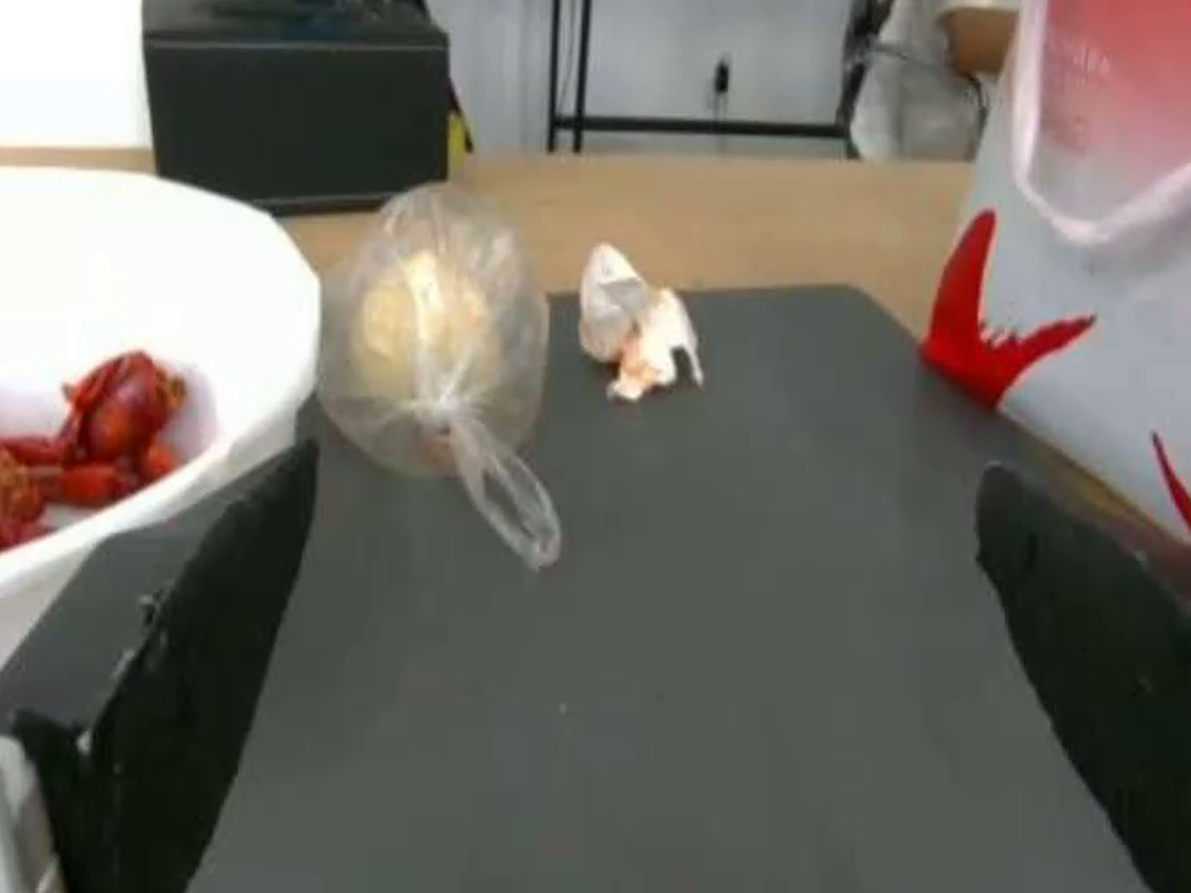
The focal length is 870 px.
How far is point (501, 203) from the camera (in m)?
0.693
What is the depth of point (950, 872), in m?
0.266
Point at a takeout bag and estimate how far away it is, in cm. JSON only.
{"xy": [1184, 288], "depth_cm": 35.3}
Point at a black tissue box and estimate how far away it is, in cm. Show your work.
Pixel: (291, 105)
Edges: (149, 100), (447, 112)
Size in the image = √((447 - 149)² + (112 - 100)²) = 298 px
Physical size ≈ 19.7 cm
Depth = focal length · physical size / size in the image = 870 · 19.7 / 298 = 57.5 cm
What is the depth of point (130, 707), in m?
0.082
